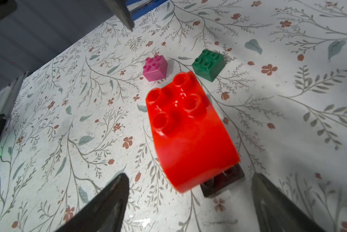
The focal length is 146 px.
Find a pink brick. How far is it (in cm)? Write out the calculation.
Pixel: (155, 70)
Edge pixels: (142, 71), (168, 65)
Size in pixels = sqrt((168 - 142)^2 + (71 - 65)^2) = 27 px
Real size: about 4.1 cm
Distance = focal length * real size / size in pixels = 146 * 4.1 / 27 = 22.2 cm
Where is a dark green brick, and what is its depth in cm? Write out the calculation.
Pixel: (208, 65)
Edge pixels: (198, 56), (219, 72)
Size in pixels = sqrt((219 - 198)^2 + (72 - 56)^2) = 26 px
Real size: about 3.5 cm
Distance = focal length * real size / size in pixels = 146 * 3.5 / 26 = 19.7 cm
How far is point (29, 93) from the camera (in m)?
0.388
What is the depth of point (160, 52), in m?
0.279
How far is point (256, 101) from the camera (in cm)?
16.4
